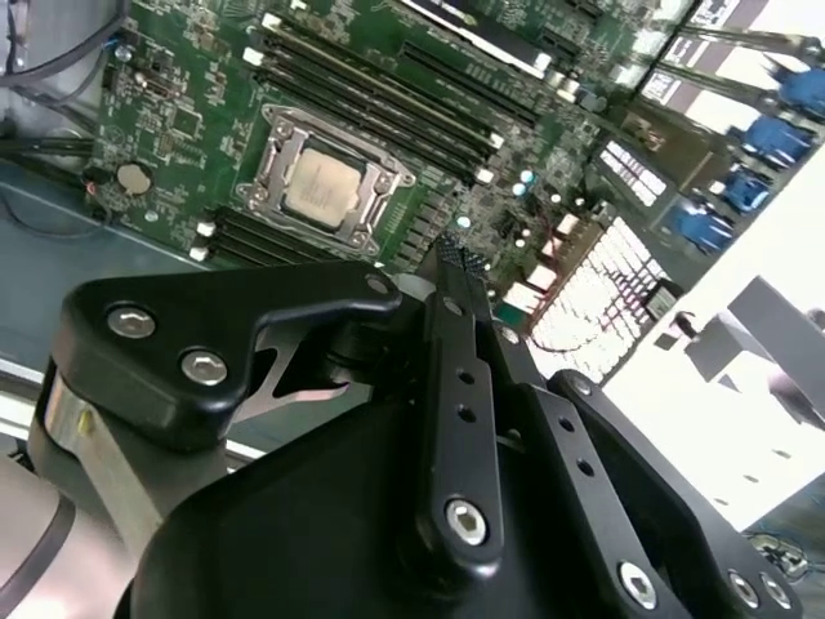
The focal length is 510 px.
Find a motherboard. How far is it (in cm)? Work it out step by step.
Location: (276, 132)
Edge pixels: (96, 147), (593, 147)
Span in pixels = 593 - 96 = 497 px
True span ≈ 31.5 cm
Distance = focal length · true span / span in pixels = 510 · 31.5 / 497 = 32.3 cm
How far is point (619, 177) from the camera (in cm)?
27.3
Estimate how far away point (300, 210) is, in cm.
33.4
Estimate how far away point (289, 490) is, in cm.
6.4
